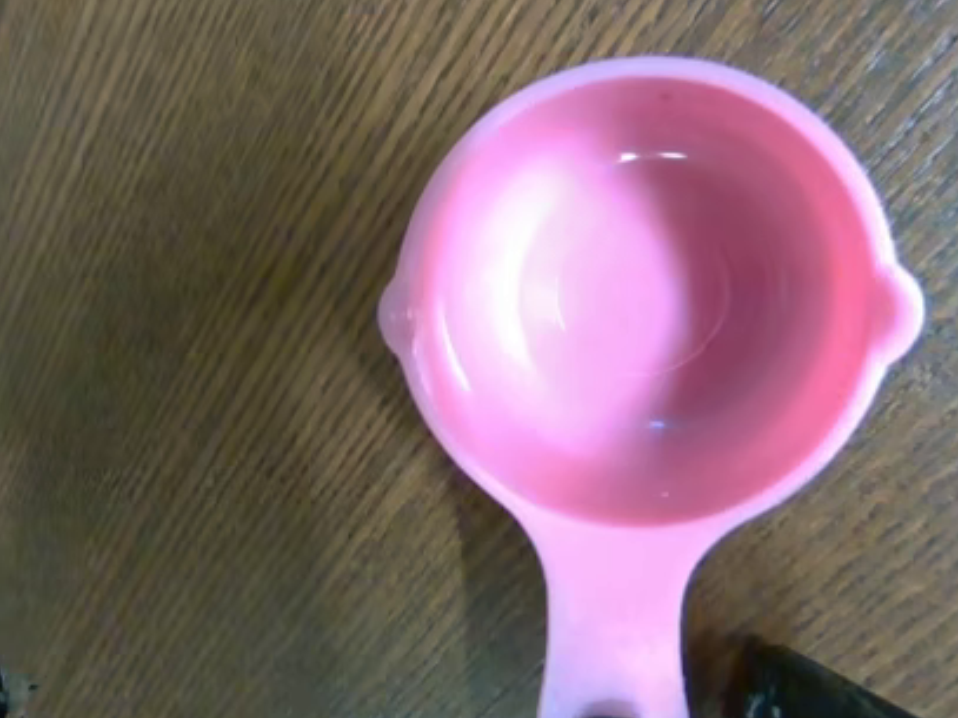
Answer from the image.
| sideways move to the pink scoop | 3 cm right. |
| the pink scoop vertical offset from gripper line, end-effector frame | 4 cm up. |
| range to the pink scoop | 9 cm. |
